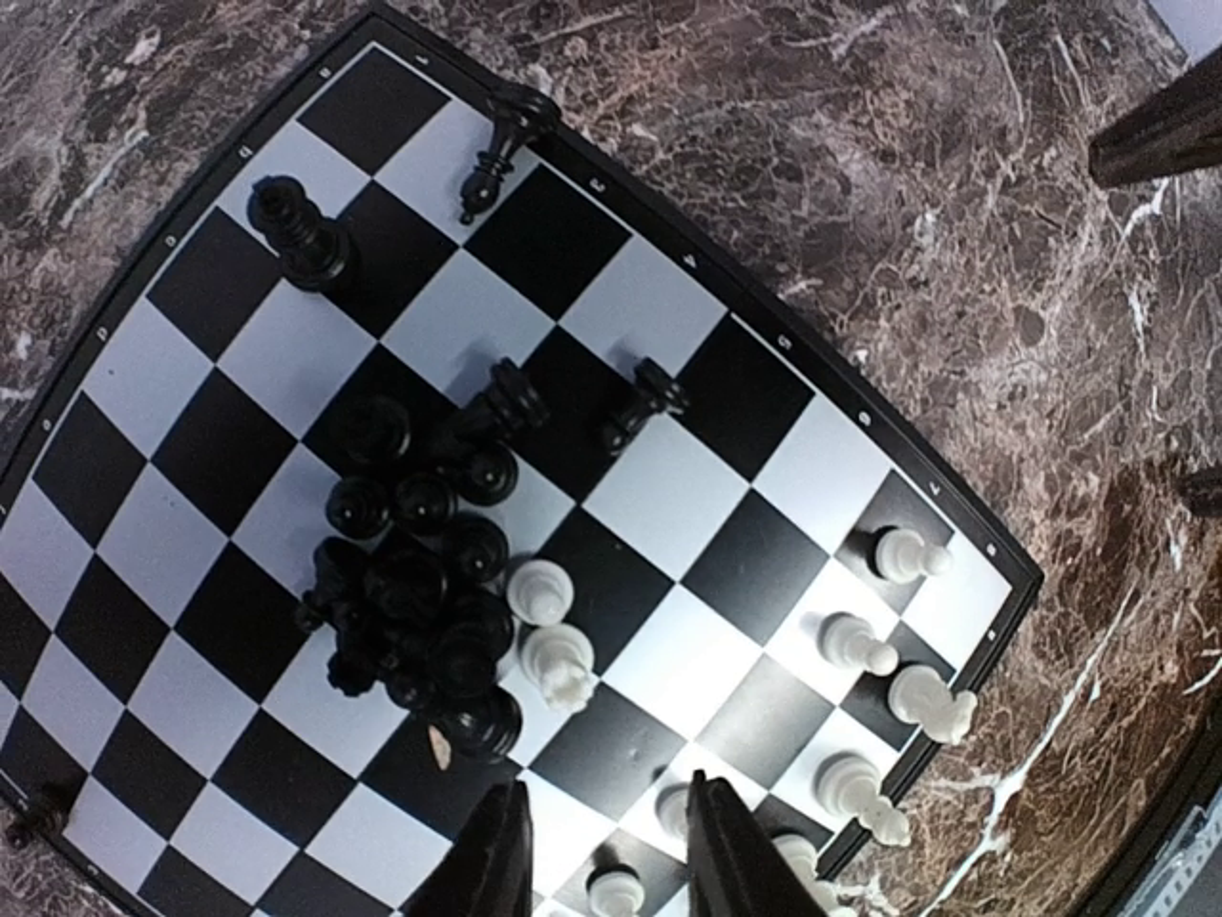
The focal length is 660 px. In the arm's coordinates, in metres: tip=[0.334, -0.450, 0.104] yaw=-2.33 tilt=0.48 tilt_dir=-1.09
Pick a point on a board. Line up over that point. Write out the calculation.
Board: at (235, 788)
Going straight down, the gripper lands at: (577, 722)
Offset right in the image ~ -0.093 m
Offset up in the image ~ -0.032 m
Image right, in the arm's axes = (cos(yaw), sin(yaw)) = (cos(-2.33), sin(-2.33)) = (-0.688, -0.725)
Image up, in the arm's axes = (-sin(yaw), cos(yaw)) = (0.725, -0.688)
Move = offset right * image right + offset up * image up = -0.093 * (-0.688, -0.725) + (-0.032) * (0.725, -0.688) = (0.041, 0.089) m
Goal = tip + move = (0.334, -0.450) + (0.041, 0.089) = (0.375, -0.361) m
Distance to move = sqrt(0.041**2 + 0.089**2) = 0.098 m
Lined up already (within 0.02 m)? 0.098 >= 0.02, so no
